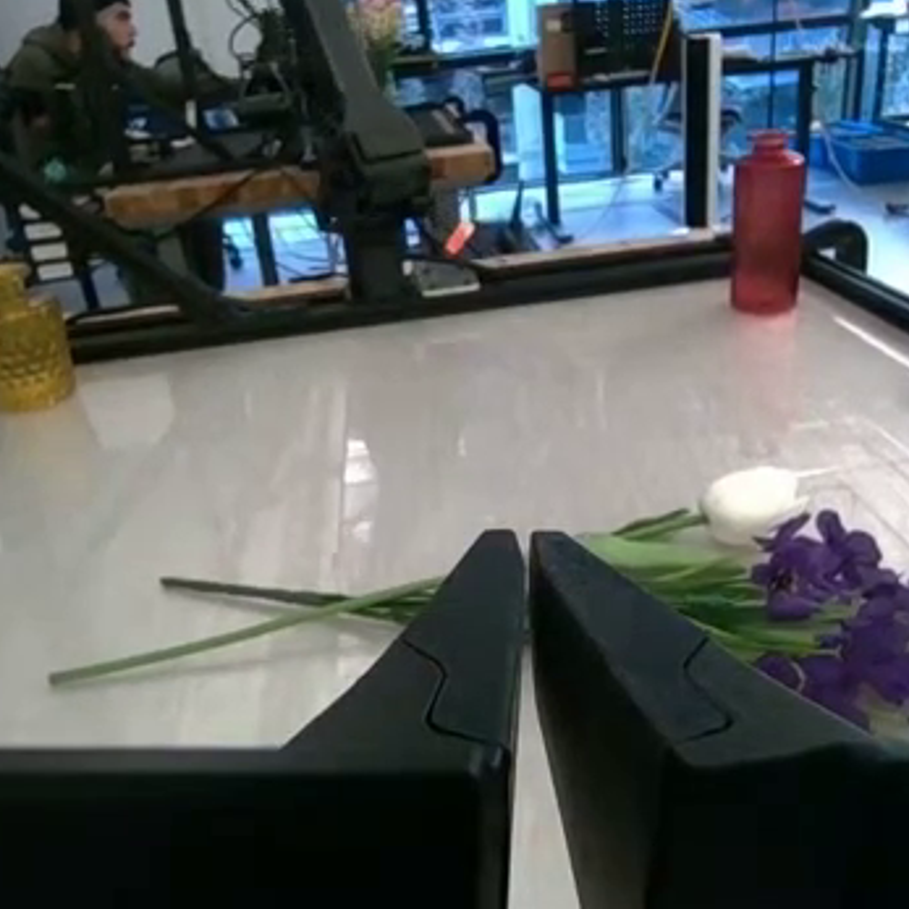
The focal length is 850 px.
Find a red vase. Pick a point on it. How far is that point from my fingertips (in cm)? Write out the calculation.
Where the fingertips would meet: at (546, 577), depth ≈ 10.9 cm
Red vase: at (768, 187), depth ≈ 60.5 cm
Ahead = object depth − fingertip depth = 60.5 − 10.9 = 49.6 cm
Right of the fingertips ≈ 20.8 cm
Down from the fingertips ≈ -19.4 cm
Total distance = √(ahead² + right² + down²) = √(49.6² + 20.8² + (-19.4)²) = 57.2 cm
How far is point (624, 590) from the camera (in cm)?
8.6
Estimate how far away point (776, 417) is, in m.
0.503
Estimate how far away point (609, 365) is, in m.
0.608
